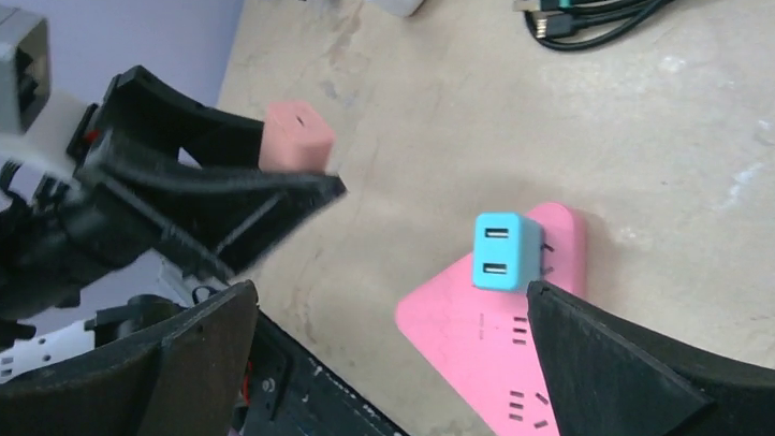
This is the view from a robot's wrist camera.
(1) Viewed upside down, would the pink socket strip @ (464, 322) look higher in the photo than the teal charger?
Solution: yes
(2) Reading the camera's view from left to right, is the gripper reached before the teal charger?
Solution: yes
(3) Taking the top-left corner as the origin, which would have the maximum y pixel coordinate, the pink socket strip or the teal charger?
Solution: the pink socket strip
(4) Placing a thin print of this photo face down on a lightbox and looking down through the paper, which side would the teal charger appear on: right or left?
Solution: left
